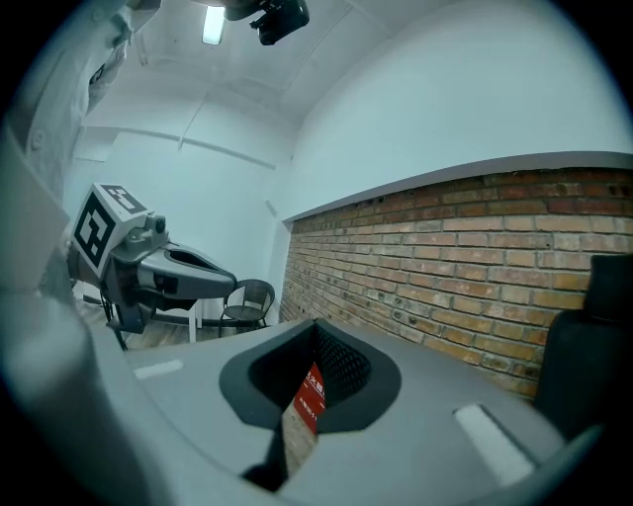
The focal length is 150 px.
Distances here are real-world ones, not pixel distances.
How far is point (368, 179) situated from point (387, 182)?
127mm

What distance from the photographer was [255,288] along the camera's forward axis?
5.335 feet

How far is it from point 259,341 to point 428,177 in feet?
2.310

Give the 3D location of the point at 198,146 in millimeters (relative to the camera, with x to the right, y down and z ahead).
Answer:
(-1427, -1218, 1301)

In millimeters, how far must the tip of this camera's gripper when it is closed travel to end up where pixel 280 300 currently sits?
1859

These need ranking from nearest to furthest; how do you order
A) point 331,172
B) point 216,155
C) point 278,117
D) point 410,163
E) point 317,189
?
1. point 410,163
2. point 331,172
3. point 317,189
4. point 216,155
5. point 278,117

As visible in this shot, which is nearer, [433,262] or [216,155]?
[433,262]

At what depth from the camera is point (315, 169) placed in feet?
4.118

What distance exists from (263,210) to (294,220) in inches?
15.91

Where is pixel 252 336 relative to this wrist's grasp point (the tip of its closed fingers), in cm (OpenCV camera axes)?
(-3.0, -0.3, -3.3)

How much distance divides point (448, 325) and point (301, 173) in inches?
67.38

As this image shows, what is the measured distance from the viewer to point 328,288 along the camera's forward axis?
106.0 centimetres

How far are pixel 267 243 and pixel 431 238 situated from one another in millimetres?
1645

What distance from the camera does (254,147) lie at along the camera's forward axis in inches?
65.21

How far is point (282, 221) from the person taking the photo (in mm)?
1807

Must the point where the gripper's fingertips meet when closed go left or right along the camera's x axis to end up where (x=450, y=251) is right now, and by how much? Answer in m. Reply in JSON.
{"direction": "right", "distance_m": 0.525}

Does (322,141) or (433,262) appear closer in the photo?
(433,262)

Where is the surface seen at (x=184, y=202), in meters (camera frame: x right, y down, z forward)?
(-1.458, -0.506, 1.283)

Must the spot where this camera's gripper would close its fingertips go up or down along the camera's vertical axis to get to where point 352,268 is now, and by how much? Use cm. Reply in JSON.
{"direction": "down", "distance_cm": 7.2}

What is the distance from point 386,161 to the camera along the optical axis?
623 mm

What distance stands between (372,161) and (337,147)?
45.5 cm

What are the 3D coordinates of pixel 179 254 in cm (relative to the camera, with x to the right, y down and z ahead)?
(-17.5, 0.8, 15.1)

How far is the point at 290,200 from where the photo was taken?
1635 mm

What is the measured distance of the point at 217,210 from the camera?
1479 millimetres

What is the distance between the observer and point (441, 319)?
44.4 centimetres

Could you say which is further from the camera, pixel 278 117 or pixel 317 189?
pixel 278 117

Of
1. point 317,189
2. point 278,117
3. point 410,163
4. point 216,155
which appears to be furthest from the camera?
point 278,117
